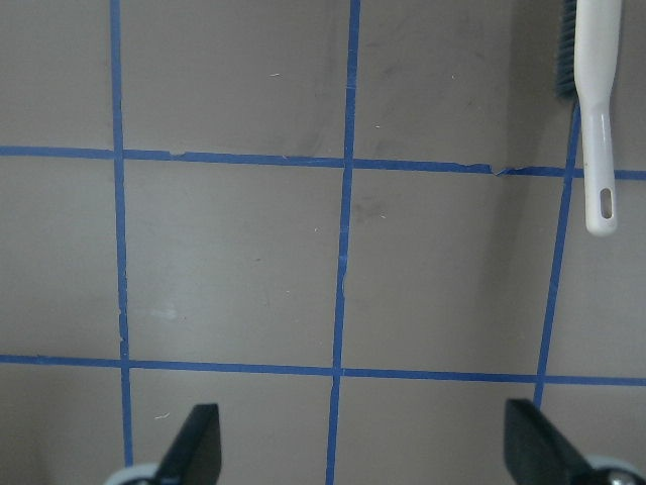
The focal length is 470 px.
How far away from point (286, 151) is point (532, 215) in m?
0.275

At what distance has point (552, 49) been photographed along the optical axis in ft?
1.566

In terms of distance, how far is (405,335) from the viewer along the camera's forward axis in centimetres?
53.5

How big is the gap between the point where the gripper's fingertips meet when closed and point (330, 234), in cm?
36.0

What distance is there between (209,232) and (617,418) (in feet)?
1.723

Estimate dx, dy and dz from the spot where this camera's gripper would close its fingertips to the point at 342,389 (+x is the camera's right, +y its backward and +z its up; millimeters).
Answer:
(9, -388, -112)

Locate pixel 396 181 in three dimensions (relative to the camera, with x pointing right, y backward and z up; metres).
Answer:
(0.077, -0.503, 0.067)

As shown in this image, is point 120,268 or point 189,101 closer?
point 189,101

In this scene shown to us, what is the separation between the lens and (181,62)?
48.0cm

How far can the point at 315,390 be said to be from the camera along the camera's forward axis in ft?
1.798

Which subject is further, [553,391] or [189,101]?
[553,391]

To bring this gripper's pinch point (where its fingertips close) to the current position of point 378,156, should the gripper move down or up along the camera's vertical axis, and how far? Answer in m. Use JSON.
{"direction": "up", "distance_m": 0.151}

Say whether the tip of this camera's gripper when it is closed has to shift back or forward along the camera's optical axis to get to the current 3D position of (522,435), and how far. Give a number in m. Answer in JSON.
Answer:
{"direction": "back", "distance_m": 0.028}

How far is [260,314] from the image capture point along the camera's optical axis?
1.741 ft

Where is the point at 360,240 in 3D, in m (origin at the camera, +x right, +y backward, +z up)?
(0.040, -0.515, 0.003)

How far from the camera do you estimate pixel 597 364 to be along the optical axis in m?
0.542

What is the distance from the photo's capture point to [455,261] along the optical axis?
1.703 ft

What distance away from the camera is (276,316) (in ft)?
1.743

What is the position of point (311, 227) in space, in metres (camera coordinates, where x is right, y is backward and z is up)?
(-0.014, -0.512, 0.018)

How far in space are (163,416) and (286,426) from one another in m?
0.146

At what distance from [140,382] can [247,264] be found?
0.192 metres

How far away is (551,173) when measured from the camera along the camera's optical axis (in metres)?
0.501

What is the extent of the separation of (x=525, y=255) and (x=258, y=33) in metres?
0.369

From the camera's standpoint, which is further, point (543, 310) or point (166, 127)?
point (543, 310)

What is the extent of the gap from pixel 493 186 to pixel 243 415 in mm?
386
